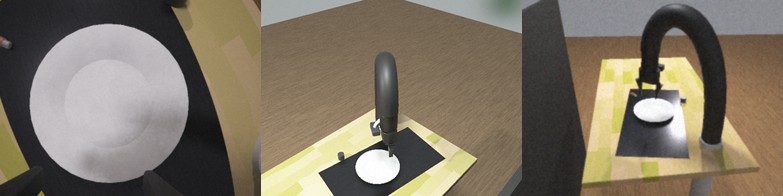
[request] How far apart are the spot at pixel (210, 110) and the plate at pixel (108, 103) in real space, point to point?
(A) 13.9 centimetres
(B) 7.4 centimetres
[reply] (A) 13.9 centimetres
[request] Depth of the plate at pixel (108, 103) from the viewer?
(A) 10.0 centimetres
(B) 20.9 centimetres
(C) 4.8 centimetres
(D) 2.3 centimetres
[reply] (B) 20.9 centimetres
[request] How far does the spot at pixel (210, 110) lie from the point of view of this shot?
(A) 11.6 centimetres
(B) 22.8 centimetres
(C) 16.2 centimetres
(D) 8.2 centimetres
[reply] (B) 22.8 centimetres
[request] Estimate the distance between the camera and the spot at pixel (51, 160).
(A) 7.0 centimetres
(B) 20.4 centimetres
(C) 10.0 centimetres
(D) 14.3 centimetres
[reply] (B) 20.4 centimetres
[request] Distance of the spot at pixel (124, 150) from the lens?
(A) 7.8 centimetres
(B) 20.8 centimetres
(C) 12.8 centimetres
[reply] (B) 20.8 centimetres
[request] The spot at pixel (52, 46) — depth?
(A) 97.4 centimetres
(B) 44.7 centimetres
(C) 20.5 centimetres
(D) 212.6 centimetres
[reply] (C) 20.5 centimetres
[request] Can you tell how far the spot at pixel (107, 2) is from the camera?
(A) 132.6 centimetres
(B) 39.1 centimetres
(C) 72.0 centimetres
(D) 21.3 centimetres
[reply] (D) 21.3 centimetres
